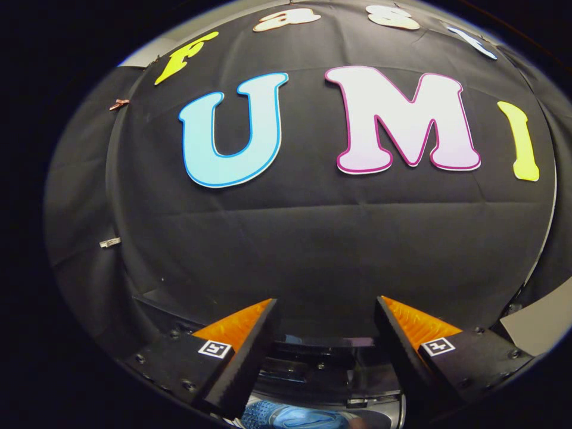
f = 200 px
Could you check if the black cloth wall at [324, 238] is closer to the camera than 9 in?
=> No
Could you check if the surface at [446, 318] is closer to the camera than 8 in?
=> No
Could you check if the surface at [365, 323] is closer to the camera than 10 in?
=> No
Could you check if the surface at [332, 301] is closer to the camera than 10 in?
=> No
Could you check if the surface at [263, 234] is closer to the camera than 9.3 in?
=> No
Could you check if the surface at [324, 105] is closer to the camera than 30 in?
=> Yes
